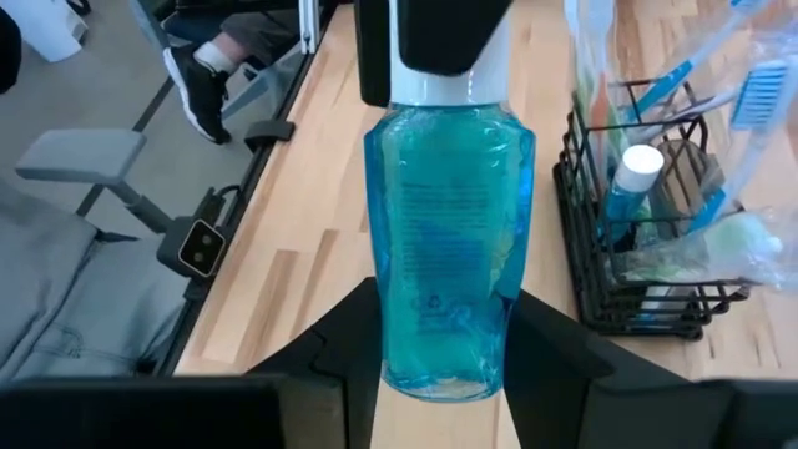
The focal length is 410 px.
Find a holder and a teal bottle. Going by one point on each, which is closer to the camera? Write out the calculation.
Holder: pixel (616, 299), depth ≈ 24.6 cm
Teal bottle: pixel (450, 150), depth ≈ 7.5 cm
Compare the depths: 7.5 < 24.6
Closer: teal bottle
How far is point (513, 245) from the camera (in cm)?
8.3
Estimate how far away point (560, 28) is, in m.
0.47
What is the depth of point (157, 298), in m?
0.63
